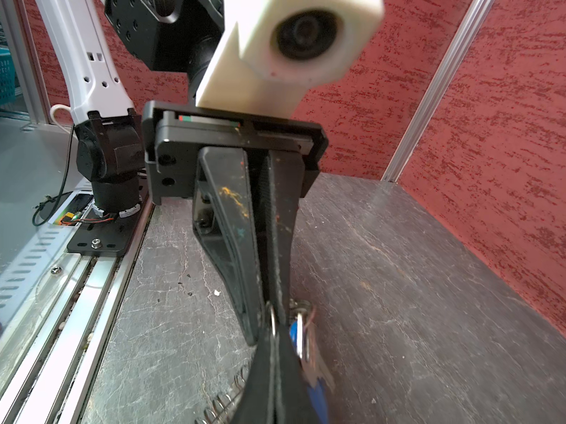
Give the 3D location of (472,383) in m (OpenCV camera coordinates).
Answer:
(0.243, 0.206, 0.325)

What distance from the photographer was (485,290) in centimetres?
48.6

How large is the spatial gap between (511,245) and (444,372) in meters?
0.382

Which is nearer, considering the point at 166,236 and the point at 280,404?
the point at 280,404

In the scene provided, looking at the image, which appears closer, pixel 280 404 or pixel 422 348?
pixel 280 404

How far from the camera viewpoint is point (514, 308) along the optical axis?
18.33 inches

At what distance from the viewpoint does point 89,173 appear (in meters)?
0.299

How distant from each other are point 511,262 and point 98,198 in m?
0.806

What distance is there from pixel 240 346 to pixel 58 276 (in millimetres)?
235

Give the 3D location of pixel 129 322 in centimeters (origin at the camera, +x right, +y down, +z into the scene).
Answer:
(-17.5, 11.7, 26.3)

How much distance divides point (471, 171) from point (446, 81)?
0.864ft

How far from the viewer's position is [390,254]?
19.52 inches

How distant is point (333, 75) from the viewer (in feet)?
0.304

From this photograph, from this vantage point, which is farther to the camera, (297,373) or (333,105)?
(333,105)

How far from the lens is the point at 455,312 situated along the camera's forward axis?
16.45 inches

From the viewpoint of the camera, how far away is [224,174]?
0.107 metres

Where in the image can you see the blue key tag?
[296,340]

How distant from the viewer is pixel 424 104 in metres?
0.742
